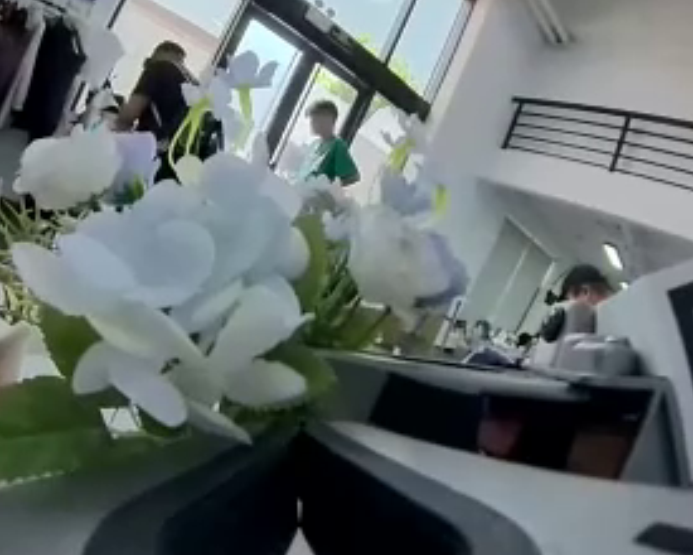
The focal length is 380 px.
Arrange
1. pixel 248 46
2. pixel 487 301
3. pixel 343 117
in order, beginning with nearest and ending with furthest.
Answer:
1. pixel 248 46
2. pixel 343 117
3. pixel 487 301

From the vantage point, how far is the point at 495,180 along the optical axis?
5.059 metres

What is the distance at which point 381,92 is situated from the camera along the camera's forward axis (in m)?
3.979

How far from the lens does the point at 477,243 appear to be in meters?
5.773

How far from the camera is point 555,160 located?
4577mm

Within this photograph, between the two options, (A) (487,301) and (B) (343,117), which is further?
(A) (487,301)

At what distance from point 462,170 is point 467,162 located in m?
0.136

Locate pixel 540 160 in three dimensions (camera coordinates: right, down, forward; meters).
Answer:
(2.593, -1.485, 4.697)

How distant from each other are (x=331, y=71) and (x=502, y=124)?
111.46 inches

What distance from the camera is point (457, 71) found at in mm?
4292

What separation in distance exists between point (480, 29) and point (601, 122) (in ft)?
6.369

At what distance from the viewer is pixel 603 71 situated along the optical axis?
13.939ft

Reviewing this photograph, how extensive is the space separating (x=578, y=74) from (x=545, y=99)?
58.0cm

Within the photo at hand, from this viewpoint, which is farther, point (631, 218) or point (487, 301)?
point (487, 301)

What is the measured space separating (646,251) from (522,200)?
209.5 cm

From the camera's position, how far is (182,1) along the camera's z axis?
2513mm

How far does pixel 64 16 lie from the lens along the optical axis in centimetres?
172.8

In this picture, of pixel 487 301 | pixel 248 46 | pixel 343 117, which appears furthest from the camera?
pixel 487 301

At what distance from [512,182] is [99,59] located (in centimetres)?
486.1

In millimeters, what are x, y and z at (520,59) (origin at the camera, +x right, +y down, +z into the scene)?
(2594, -3053, 4812)

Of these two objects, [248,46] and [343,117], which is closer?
[248,46]

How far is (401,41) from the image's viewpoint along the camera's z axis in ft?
12.968

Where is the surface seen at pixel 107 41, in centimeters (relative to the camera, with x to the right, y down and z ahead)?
(-161.7, -160.8, 199.0)
